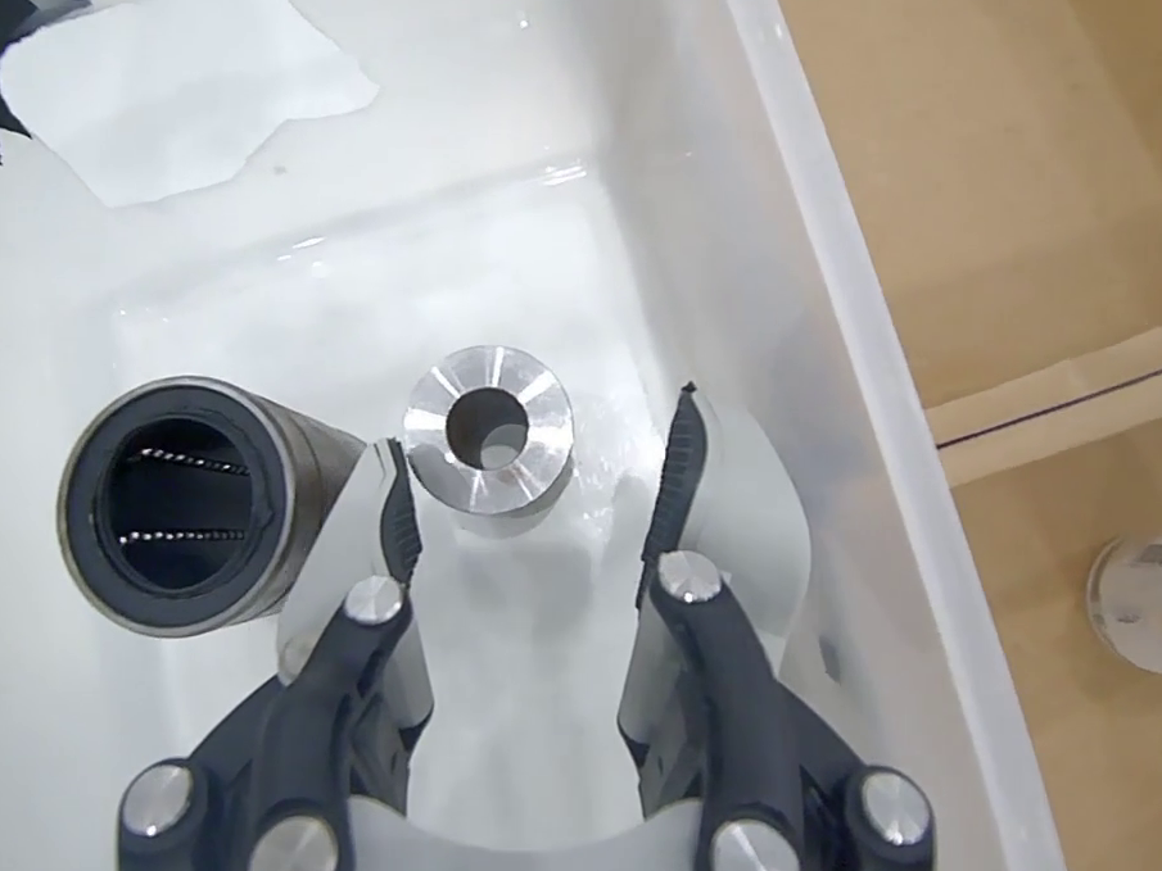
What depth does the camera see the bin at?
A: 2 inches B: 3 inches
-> B
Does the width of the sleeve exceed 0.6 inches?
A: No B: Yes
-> B
